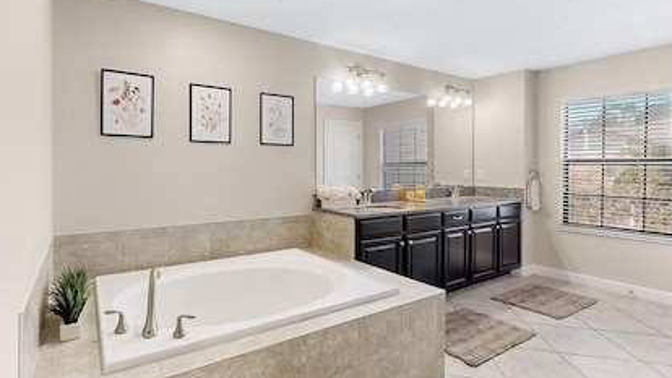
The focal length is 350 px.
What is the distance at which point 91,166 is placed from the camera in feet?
6.48

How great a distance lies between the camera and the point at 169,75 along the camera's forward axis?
2.25 m

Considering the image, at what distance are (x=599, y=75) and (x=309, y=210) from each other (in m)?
3.44

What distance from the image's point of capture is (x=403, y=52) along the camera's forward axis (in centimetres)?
358

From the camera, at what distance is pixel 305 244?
10.2 feet

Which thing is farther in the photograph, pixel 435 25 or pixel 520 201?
pixel 520 201

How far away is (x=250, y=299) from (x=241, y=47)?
1.91 m

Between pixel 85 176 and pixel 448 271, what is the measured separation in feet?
10.5

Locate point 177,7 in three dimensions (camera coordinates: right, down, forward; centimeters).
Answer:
(-115, -130, 224)

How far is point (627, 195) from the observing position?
13.9ft

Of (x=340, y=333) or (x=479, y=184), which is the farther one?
(x=479, y=184)

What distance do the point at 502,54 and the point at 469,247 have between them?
1970mm

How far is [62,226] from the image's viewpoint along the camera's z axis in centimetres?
189

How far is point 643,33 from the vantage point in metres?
3.46

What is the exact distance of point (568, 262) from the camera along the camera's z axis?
4565 mm

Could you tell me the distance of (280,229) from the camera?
114 inches

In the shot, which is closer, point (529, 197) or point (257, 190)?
point (257, 190)

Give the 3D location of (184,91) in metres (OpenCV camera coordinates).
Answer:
(-1.13, -0.71, 2.33)

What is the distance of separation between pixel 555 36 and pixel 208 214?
3.32 metres

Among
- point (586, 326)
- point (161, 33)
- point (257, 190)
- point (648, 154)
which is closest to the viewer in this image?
point (161, 33)

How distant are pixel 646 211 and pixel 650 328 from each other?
1.26 metres

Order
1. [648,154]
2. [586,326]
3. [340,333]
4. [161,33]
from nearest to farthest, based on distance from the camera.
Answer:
[340,333]
[161,33]
[586,326]
[648,154]

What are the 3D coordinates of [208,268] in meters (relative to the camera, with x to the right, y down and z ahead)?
(-0.91, 0.54, 2.31)
